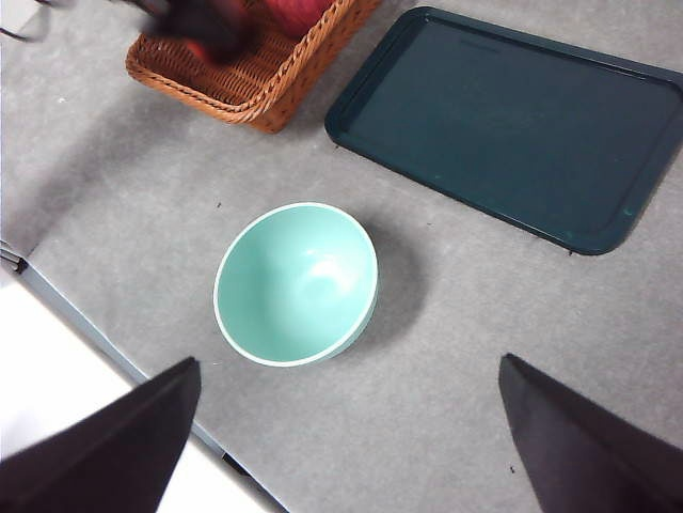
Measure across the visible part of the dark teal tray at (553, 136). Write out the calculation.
True size ~ 26.8 cm
Edge pixels: (375, 51), (659, 176)
Apparent size = sqrt((659 - 375)**2 + (176 - 51)**2) = 310 px
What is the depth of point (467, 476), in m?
0.30
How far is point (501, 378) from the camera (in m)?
0.12
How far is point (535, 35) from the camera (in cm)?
41.6
